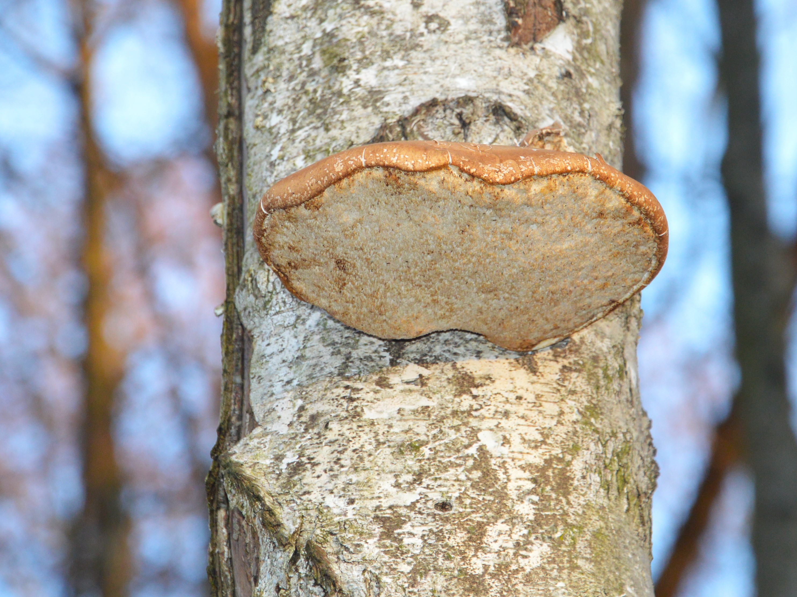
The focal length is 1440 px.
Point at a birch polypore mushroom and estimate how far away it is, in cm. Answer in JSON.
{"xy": [461, 240], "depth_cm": 51.6}
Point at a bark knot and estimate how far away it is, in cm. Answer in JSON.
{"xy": [529, 1], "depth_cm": 60.8}
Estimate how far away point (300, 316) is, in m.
0.57
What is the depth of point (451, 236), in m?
0.51
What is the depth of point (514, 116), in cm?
57.7
